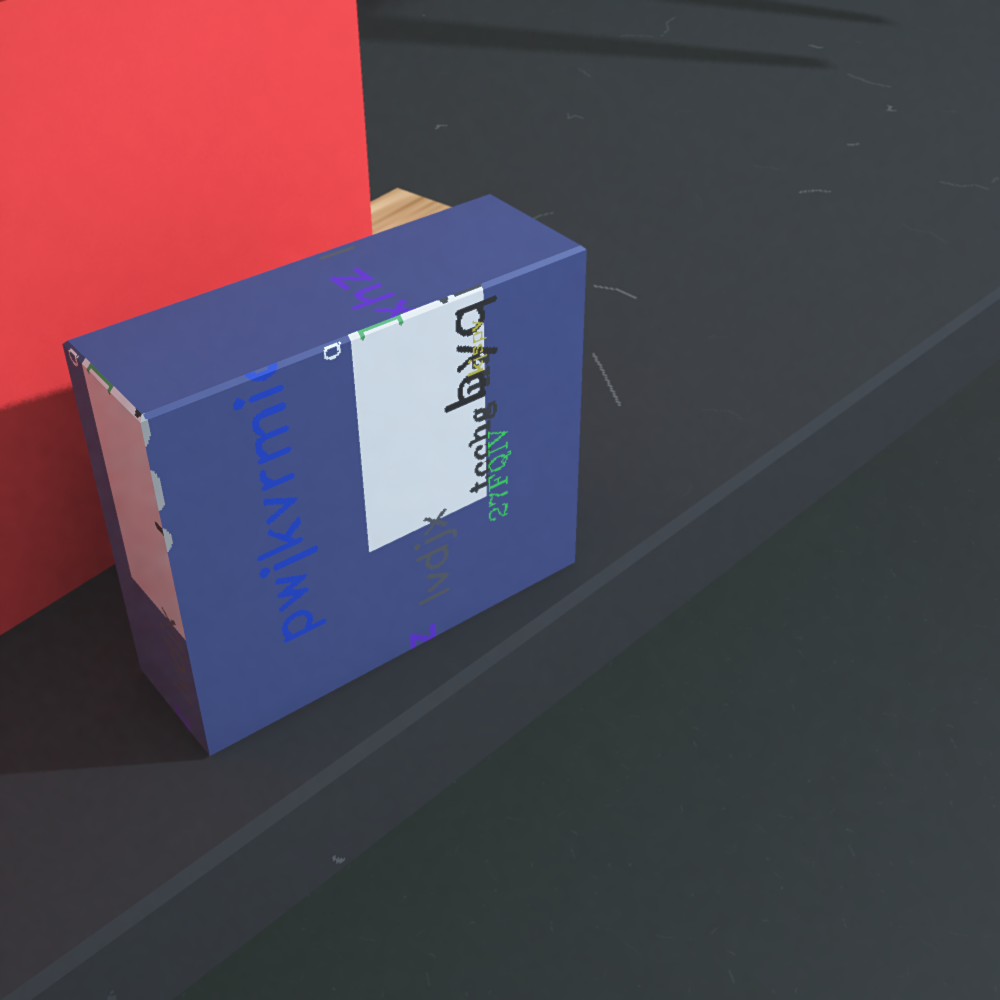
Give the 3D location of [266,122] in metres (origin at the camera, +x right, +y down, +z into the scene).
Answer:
(-0.049, -0.079, 0.281)

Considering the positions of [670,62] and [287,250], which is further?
[670,62]

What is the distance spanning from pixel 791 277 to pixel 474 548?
0.173m

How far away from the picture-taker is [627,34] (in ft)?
1.840

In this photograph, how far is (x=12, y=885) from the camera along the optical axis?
232mm

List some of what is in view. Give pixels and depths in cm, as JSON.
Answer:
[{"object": "box", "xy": [337, 457], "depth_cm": 23.6}]

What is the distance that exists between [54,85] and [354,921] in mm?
927

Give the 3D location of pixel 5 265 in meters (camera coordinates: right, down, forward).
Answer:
(-0.090, -0.043, 0.246)

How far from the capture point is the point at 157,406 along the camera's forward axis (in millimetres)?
208

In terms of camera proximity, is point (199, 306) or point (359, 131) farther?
point (359, 131)

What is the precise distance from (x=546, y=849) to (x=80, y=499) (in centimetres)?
89.9

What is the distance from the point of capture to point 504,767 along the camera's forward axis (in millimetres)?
1194

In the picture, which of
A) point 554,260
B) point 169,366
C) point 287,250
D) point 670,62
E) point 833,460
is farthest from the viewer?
point 670,62

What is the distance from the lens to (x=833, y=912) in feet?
3.525

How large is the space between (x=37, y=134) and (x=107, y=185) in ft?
0.061

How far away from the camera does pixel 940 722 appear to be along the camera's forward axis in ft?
4.042

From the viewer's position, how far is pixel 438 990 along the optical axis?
3.354ft

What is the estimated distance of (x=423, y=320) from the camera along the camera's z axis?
232mm
